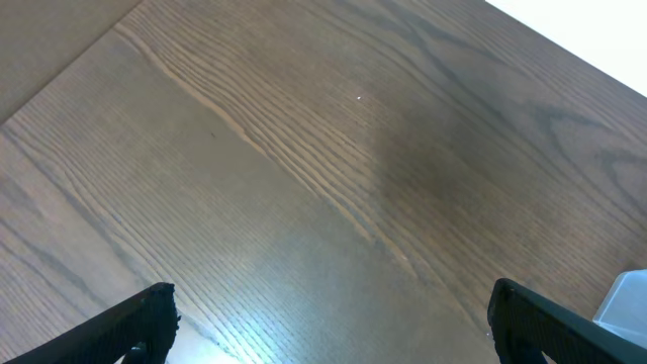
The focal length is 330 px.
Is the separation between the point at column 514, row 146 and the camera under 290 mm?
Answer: nope
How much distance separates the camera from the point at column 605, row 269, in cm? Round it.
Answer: The camera is 35 cm from the point at column 605, row 269.
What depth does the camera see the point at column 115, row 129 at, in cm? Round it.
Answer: 41 cm, roughly.
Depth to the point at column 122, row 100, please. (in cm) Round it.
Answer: 42 cm from the camera.
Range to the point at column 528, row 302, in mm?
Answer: The depth is 77 mm.
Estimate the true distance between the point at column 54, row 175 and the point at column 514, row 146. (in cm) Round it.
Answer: 55 cm
